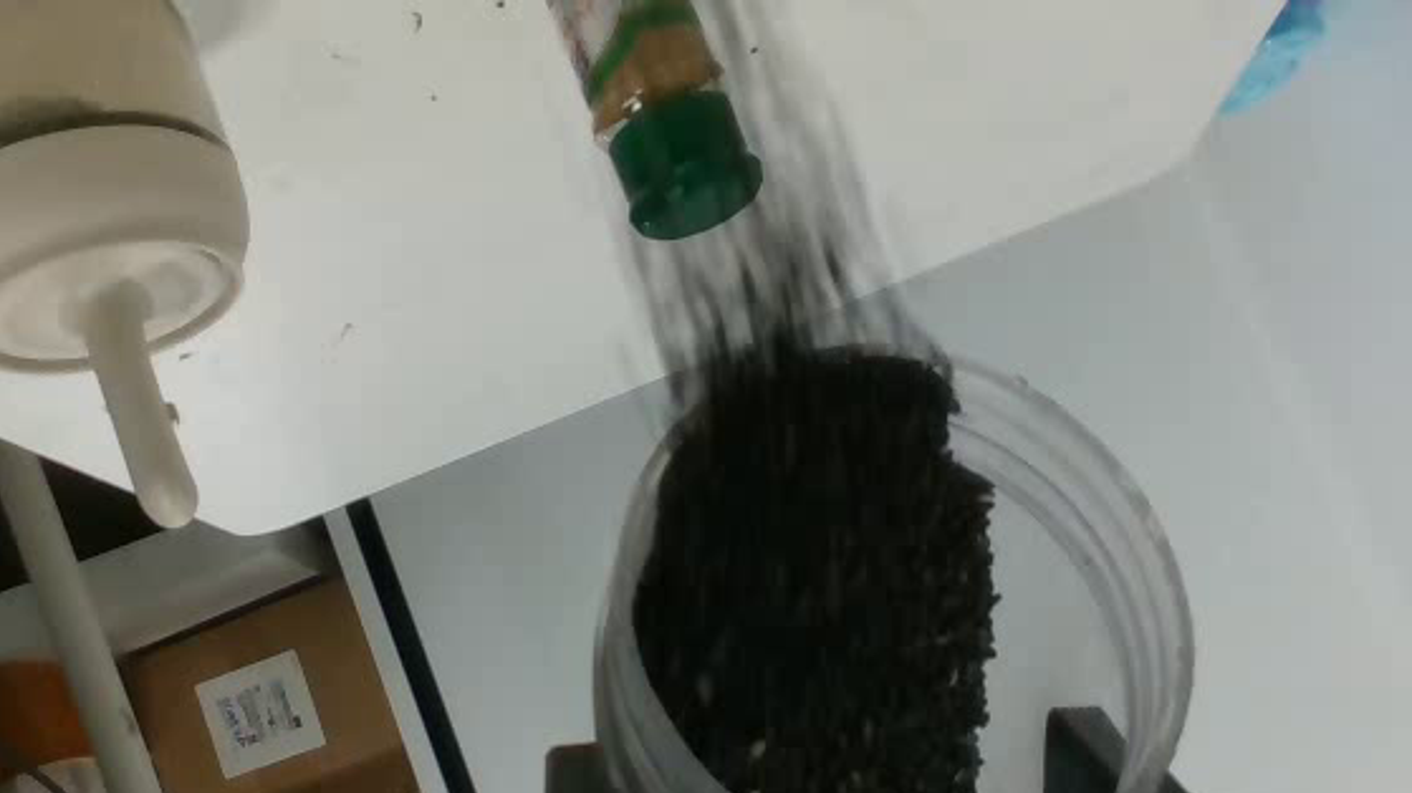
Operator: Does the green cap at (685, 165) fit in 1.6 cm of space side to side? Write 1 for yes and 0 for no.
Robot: 0
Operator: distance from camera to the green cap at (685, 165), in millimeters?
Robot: approx. 380 mm
